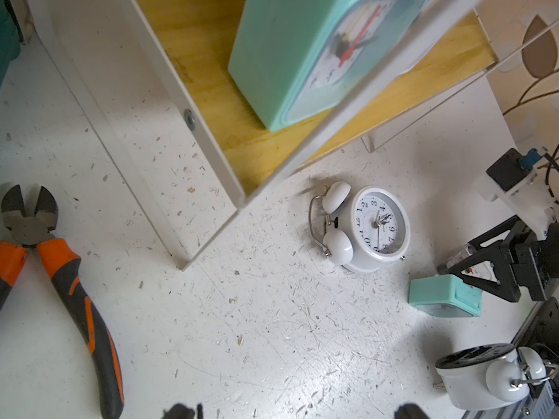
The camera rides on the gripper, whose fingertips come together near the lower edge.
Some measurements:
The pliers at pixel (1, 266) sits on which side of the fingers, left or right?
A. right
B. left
B
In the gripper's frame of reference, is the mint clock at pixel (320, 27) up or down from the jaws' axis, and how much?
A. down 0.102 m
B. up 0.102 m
B
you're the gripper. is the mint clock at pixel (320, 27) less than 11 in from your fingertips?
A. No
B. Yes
B
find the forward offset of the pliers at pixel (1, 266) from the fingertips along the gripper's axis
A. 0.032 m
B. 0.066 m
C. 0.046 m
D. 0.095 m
D
